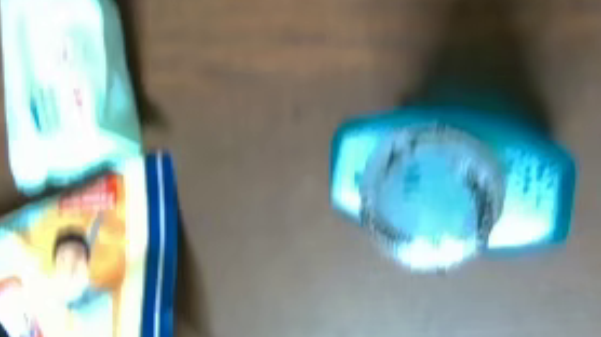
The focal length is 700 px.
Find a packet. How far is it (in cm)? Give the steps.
Pixel: (68, 85)
Edges: (5, 70), (124, 50)
Apparent span = sqrt((124 - 5)^2 + (70 - 50)^2) = 121 px
Physical span: about 6.1 cm
Depth = focal length * physical span / apparent span = 700 * 6.1 / 121 = 35.3 cm
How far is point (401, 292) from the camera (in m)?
0.327
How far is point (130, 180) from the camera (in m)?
0.344
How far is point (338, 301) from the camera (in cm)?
33.3
